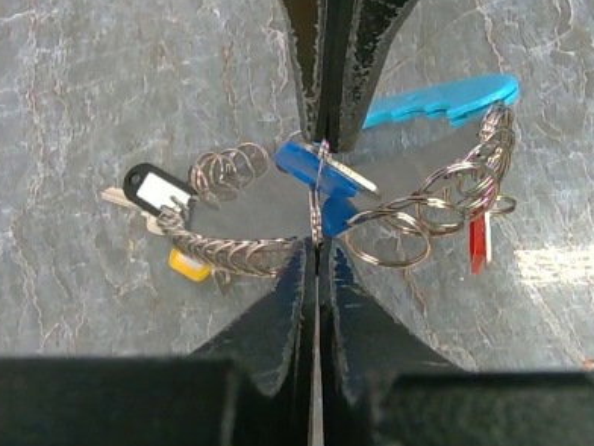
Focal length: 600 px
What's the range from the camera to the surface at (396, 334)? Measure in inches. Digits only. 3.6
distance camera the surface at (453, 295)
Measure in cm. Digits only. 25.7
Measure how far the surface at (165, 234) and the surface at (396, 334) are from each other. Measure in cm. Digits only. 22.2
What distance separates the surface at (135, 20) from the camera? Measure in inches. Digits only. 13.6
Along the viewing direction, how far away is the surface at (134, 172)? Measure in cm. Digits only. 31.5
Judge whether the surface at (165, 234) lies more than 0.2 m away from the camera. yes
